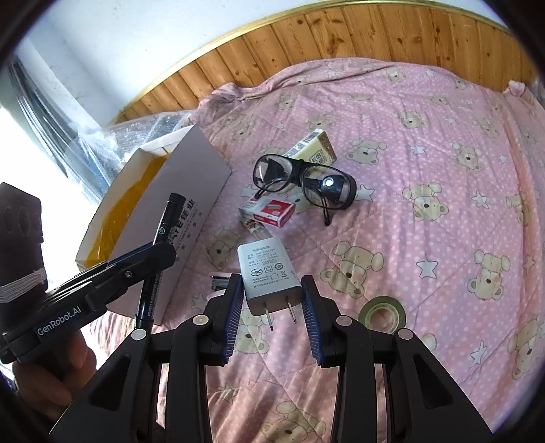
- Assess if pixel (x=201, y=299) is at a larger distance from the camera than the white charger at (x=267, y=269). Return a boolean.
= true
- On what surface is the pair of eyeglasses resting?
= The eyeglasses are resting on a pink patterned fabric.
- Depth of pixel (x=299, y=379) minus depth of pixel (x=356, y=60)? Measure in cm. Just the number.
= -20
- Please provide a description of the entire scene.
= A pink fabric printed with bears and stars is spread out in front of a curved wooden panel, and a pair of black-framed eyeglasses, small boxes and a greenish roll of tape lie on it. Two black gripper fingers hold a white charger with metal prongs in the foreground. An open box stands on the left, near a hand and a black device marked with the word Insta360.
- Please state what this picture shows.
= The picture shows black gripper fingers holding a white plug-in charger above a pink bear-patterned fabric on which eyeglasses, a roll of tape and several other small items lie.
